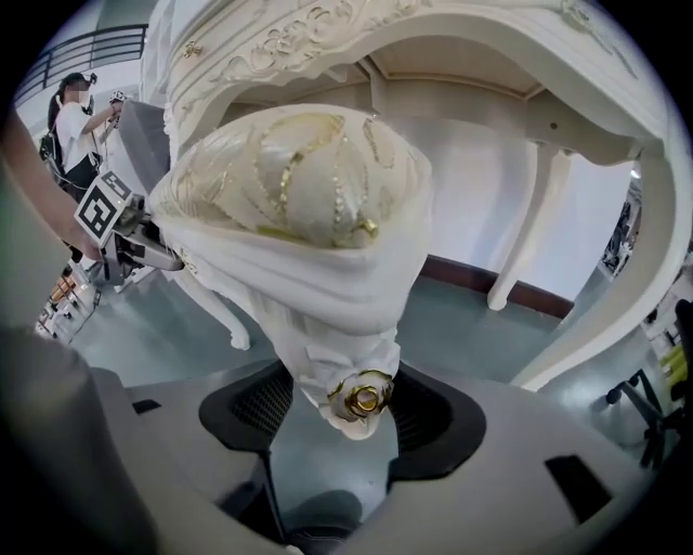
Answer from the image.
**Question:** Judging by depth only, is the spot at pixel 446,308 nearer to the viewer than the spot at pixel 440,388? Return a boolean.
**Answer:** false

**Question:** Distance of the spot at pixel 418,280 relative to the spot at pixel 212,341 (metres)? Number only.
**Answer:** 0.755

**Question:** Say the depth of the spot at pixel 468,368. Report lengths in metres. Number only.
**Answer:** 0.347

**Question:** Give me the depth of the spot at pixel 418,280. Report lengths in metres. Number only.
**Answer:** 0.615

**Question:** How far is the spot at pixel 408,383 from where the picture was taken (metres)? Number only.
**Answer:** 0.076

